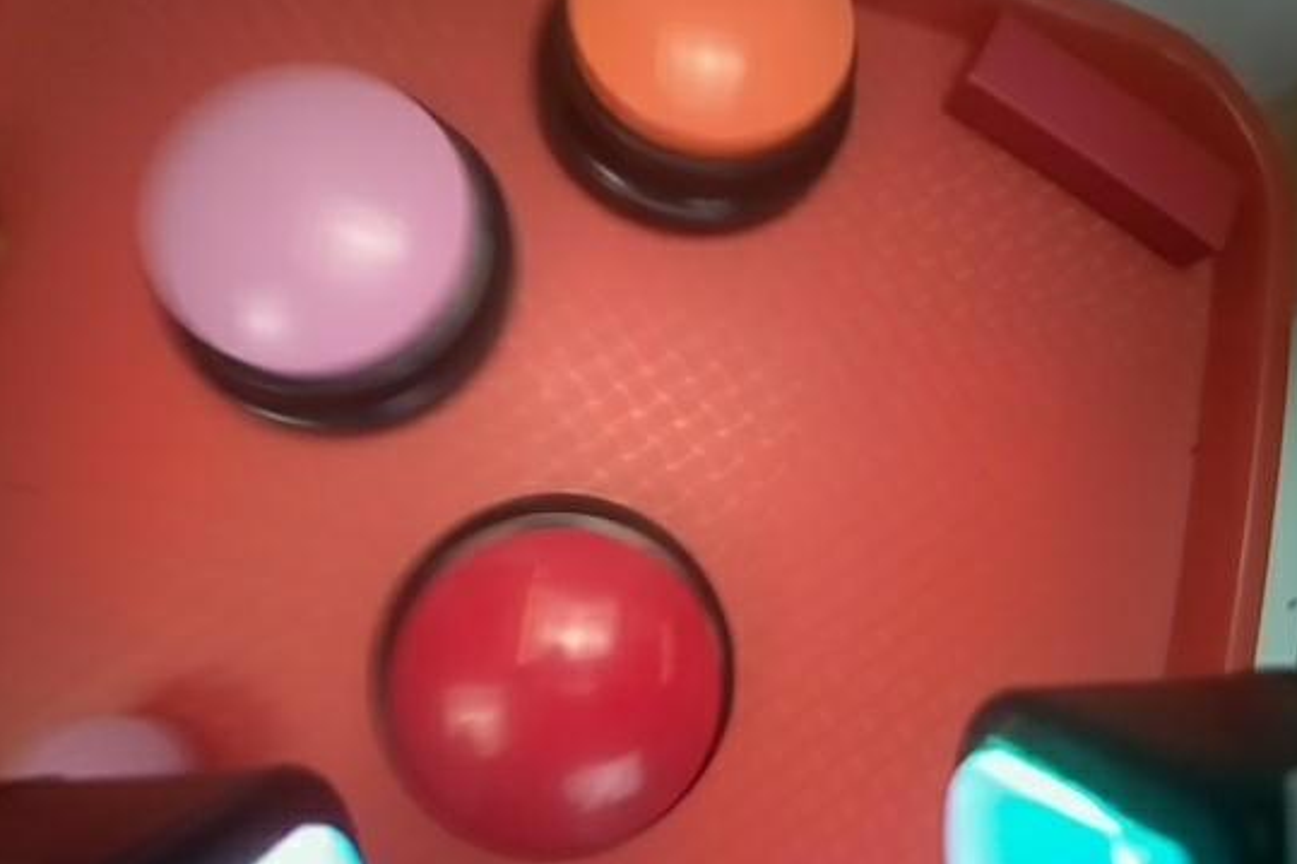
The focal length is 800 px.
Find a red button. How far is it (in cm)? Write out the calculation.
Position in the image: (557, 651)
Endpoints: (383, 684), (727, 684)
Apparent size = 727 - 383 = 344 px
True size ~ 7.6 cm
Distance = focal length * true size / apparent size = 800 * 7.6 / 344 = 17.7 cm
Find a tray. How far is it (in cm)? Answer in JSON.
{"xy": [954, 436], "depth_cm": 22.4}
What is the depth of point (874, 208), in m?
0.23
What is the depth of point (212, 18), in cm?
20.4
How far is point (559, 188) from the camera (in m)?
0.21
